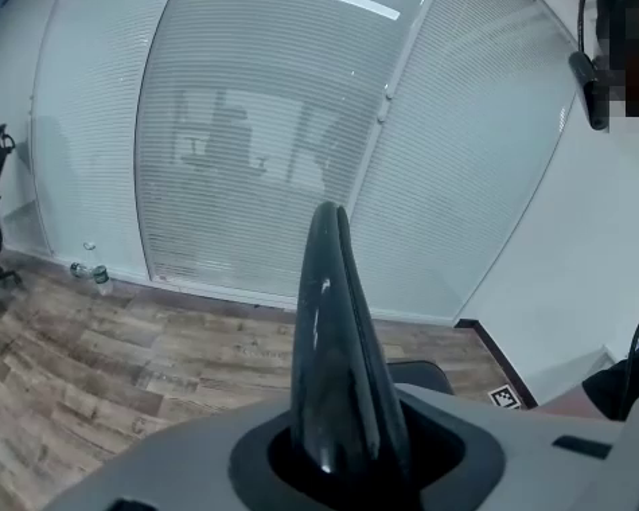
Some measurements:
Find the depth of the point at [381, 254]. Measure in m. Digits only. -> 1.112
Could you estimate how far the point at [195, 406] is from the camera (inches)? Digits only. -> 25.4
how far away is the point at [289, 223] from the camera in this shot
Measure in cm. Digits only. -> 103.9
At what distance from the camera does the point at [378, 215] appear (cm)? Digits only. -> 101.0
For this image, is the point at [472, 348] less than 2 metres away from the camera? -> Yep
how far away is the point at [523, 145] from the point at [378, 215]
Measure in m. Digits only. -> 0.976
